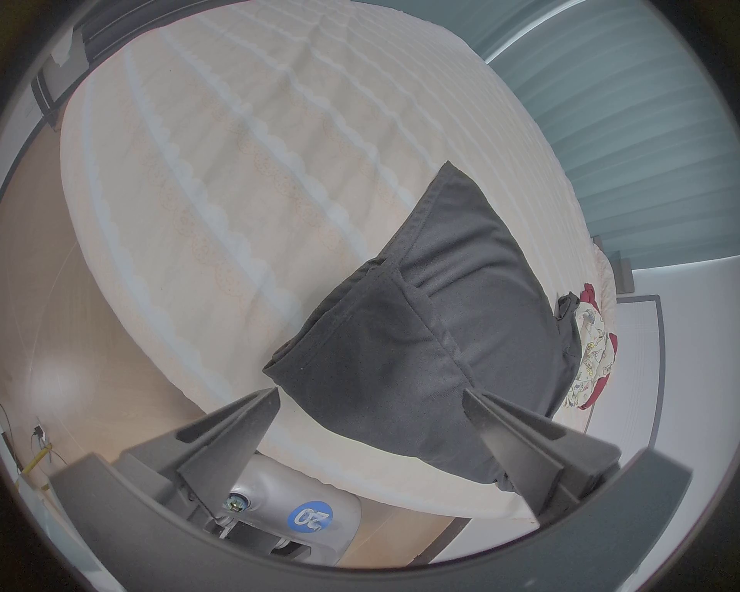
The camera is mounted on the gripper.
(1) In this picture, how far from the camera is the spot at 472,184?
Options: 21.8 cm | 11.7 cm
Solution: 21.8 cm
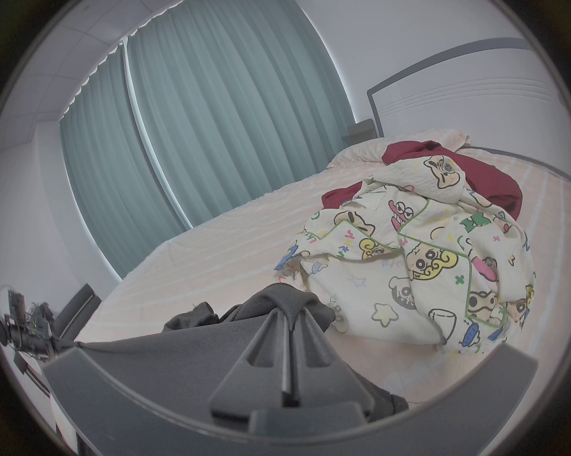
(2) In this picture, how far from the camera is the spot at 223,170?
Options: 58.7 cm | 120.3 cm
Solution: 120.3 cm
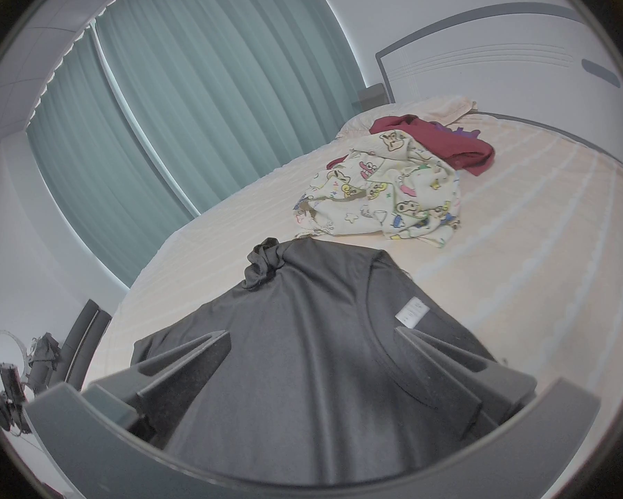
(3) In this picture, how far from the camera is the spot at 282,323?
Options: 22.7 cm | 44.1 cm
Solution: 22.7 cm
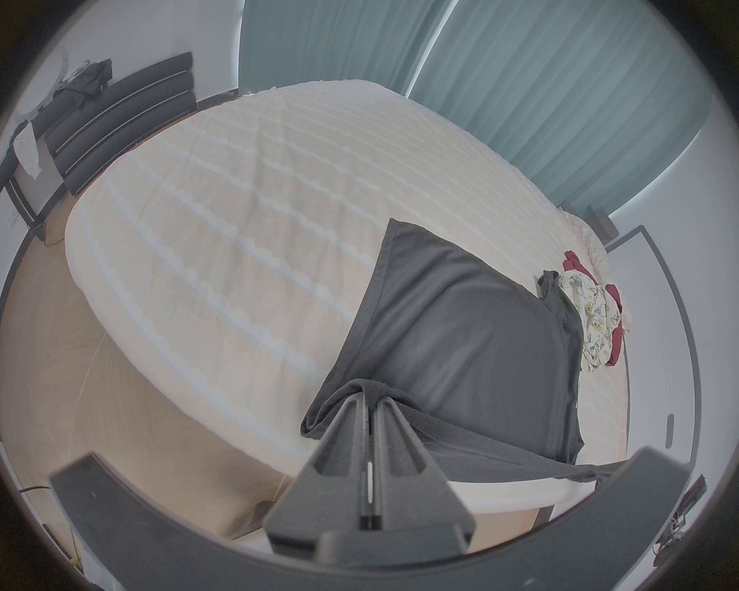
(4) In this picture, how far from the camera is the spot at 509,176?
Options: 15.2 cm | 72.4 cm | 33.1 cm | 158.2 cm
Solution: 72.4 cm
